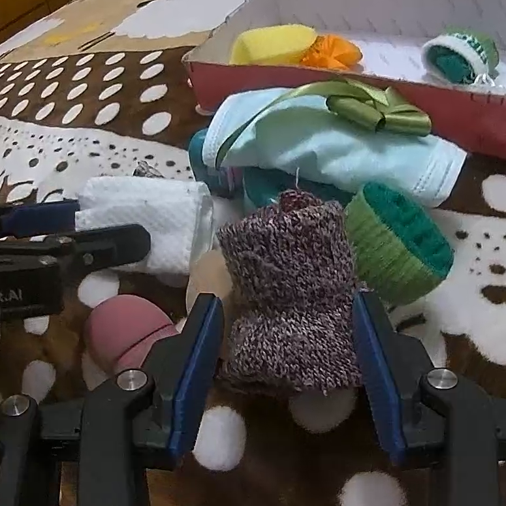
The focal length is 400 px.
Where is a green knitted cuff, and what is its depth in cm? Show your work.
Location: (393, 245)
Endpoints: (356, 192), (427, 293)
Size in the image = √((427 − 356)² + (293 − 192)²) = 123 px
Real size ≈ 4.7 cm
Depth = focal length × real size ÷ size in the image = 400 × 4.7 ÷ 123 = 15.3 cm
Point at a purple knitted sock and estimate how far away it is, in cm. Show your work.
Location: (289, 291)
Endpoints: (287, 191), (291, 392)
Size in the image = √((291 − 287)² + (392 − 191)²) = 201 px
Real size ≈ 6.6 cm
Depth = focal length × real size ÷ size in the image = 400 × 6.6 ÷ 201 = 13.1 cm
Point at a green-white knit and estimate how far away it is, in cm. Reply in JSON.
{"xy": [458, 55], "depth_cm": 27.1}
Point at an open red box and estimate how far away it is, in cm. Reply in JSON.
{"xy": [485, 117], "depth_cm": 22.1}
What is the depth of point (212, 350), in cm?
10.0
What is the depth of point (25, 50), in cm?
62.6
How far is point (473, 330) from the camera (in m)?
0.16
